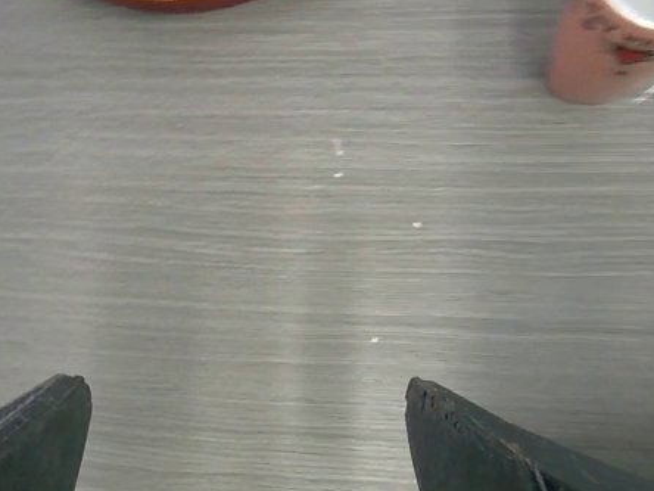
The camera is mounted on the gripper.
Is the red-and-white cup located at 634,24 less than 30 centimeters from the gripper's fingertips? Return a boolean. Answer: True
